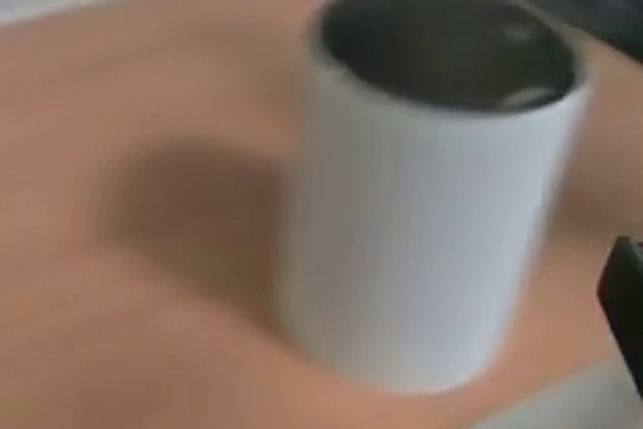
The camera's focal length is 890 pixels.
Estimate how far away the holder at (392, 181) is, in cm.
49.9
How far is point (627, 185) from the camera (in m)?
0.747
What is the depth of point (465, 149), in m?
0.447
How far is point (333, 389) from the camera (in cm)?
57.0
